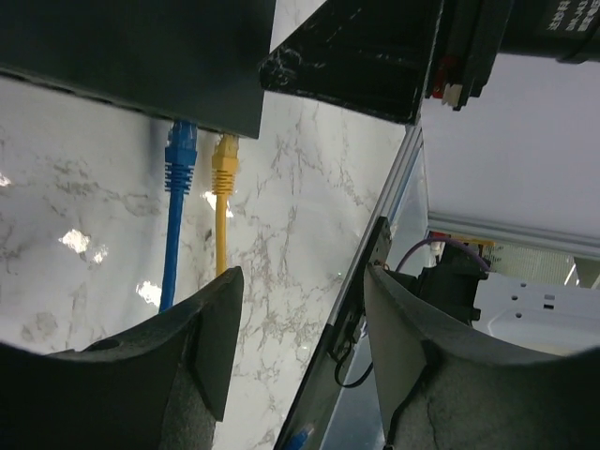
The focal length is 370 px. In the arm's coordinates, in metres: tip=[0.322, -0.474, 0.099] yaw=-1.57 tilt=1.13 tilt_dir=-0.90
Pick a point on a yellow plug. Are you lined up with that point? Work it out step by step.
Yellow plug: pixel (226, 150)
Going straight down, the gripper lands at: (179, 244)
Offset right in the image ≈ 0.037 m
Offset up in the image ≈ 0.044 m
Image right, in the arm's axes = (cos(yaw), sin(yaw)) = (cos(-1.57), sin(-1.57)) = (0.001, -1.000)
Image up, in the arm's axes = (-sin(yaw), cos(yaw)) = (1.000, 0.001)
Move = offset right × image right + offset up × image up = 0.037 × (0.001, -1.000) + 0.044 × (1.000, 0.001) = (0.044, -0.037) m
New position = tip + move = (0.322, -0.474) + (0.044, -0.037) = (0.366, -0.511) m
Distance to move = √(0.044² + (-0.037)²) = 0.057 m
Lined up (within 0.02 m)? 0.057 ≥ 0.02, so no
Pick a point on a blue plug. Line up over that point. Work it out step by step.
Blue plug: pixel (180, 152)
Going straight down, the gripper lands at: (179, 244)
Offset right in the image ≈ 0.004 m
Offset up in the image ≈ 0.045 m
Image right, in the arm's axes = (cos(yaw), sin(yaw)) = (cos(-1.57), sin(-1.57)) = (0.001, -1.000)
Image up, in the arm's axes = (-sin(yaw), cos(yaw)) = (1.000, 0.001)
Move = offset right × image right + offset up × image up = 0.004 × (0.001, -1.000) + 0.045 × (1.000, 0.001) = (0.045, -0.004) m
New position = tip + move = (0.322, -0.474) + (0.045, -0.004) = (0.367, -0.478) m
Distance to move = √(0.045² + (-0.004)²) = 0.045 m
Lined up before moving (within 0.02 m)? 0.045 ≥ 0.02, so no
